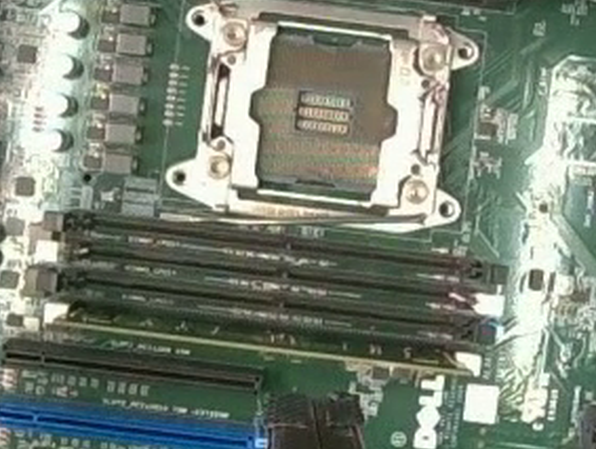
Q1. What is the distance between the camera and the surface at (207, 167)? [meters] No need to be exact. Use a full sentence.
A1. From the lens, the surface at (207, 167) is about 0.29 metres away.

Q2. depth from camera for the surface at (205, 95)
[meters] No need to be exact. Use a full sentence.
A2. In this image, the depth of the surface at (205, 95) is roughly 0.29 metres.

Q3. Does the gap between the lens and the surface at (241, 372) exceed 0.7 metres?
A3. No

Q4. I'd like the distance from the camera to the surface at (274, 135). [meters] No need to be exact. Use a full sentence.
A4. The surface at (274, 135) sits 0.29 metres from the camera.

